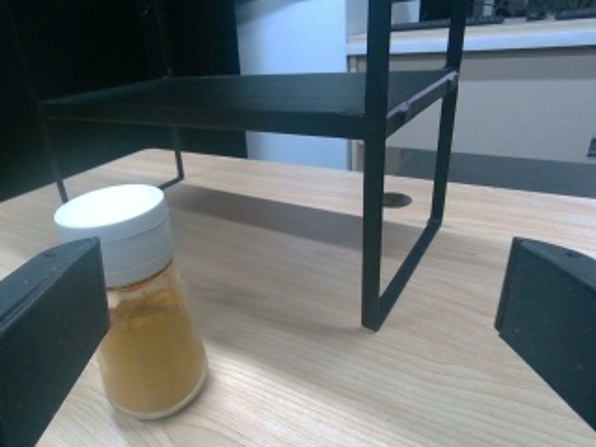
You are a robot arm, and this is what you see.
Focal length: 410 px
Seen from the camera, point (x=457, y=379) lies at a depth of 30 cm.
Seen from the camera, point (x=451, y=207) lies at a depth of 57 cm.
Seen from the camera, point (x=56, y=23) lies at a depth of 98 cm.
